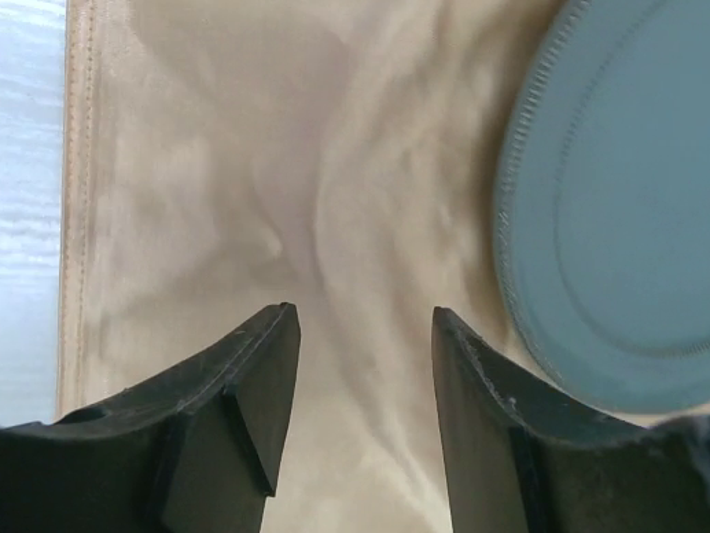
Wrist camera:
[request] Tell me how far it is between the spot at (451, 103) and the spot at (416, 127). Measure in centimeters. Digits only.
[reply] 1.5
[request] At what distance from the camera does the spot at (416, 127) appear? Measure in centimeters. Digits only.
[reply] 18.5
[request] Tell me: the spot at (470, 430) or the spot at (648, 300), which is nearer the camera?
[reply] spot at (470, 430)
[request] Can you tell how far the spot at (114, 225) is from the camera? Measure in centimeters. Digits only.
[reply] 17.2
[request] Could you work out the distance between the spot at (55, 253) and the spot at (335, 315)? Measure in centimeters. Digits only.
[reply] 9.5
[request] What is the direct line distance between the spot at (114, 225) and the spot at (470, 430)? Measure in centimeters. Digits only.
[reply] 13.7
